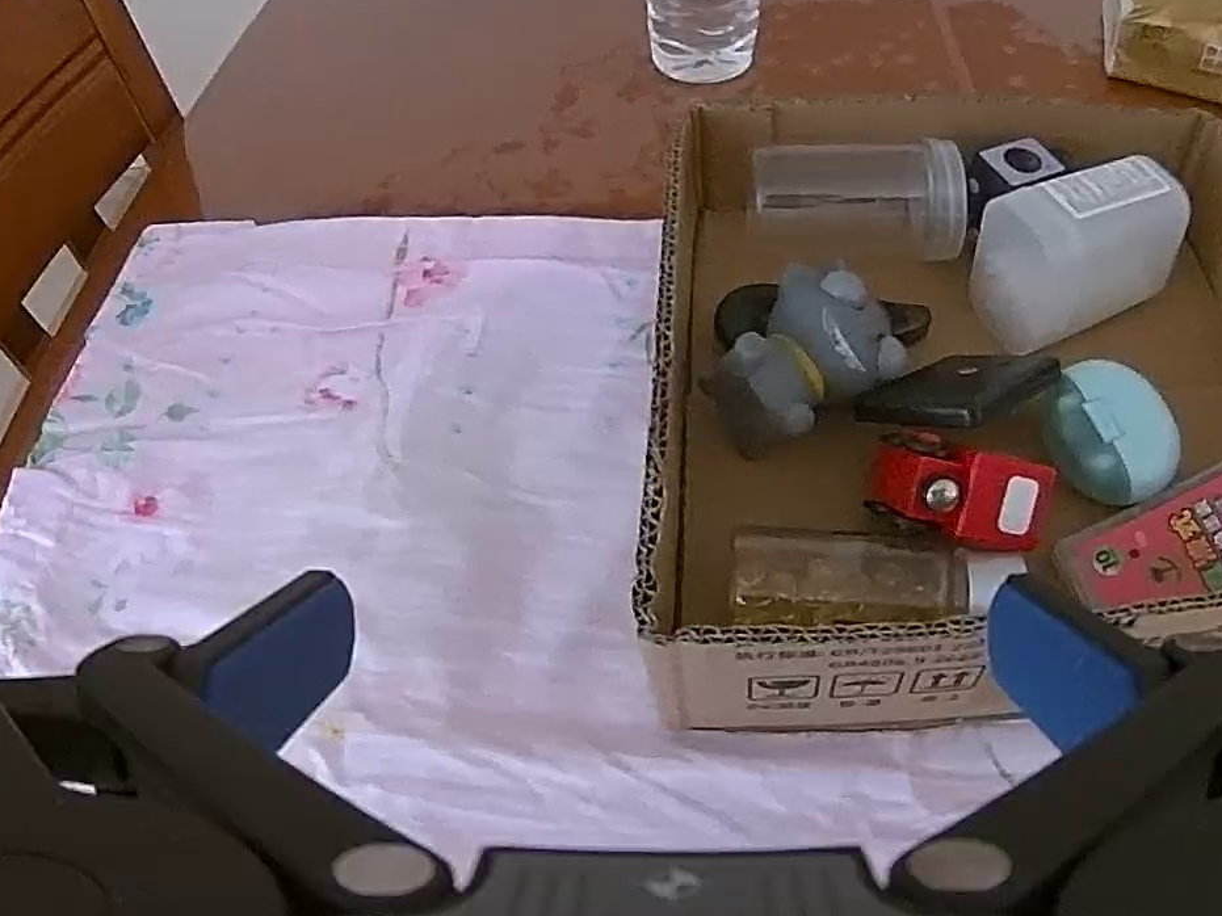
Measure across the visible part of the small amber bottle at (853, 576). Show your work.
Actual size ~ 7.1 cm
Edges: (730, 576), (968, 576)
Apparent size = 968 - 730 = 238 px
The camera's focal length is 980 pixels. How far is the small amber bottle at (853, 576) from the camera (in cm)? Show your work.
Depth = focal length * actual size / apparent size = 980 * 7.1 / 238 = 29.2 cm
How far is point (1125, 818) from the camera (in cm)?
6.4
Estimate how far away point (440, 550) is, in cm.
34.7
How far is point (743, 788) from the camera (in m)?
0.289
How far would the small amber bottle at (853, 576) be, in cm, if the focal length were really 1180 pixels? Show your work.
Depth = focal length * actual size / apparent size = 1180 * 7.1 / 238 = 35.2 cm
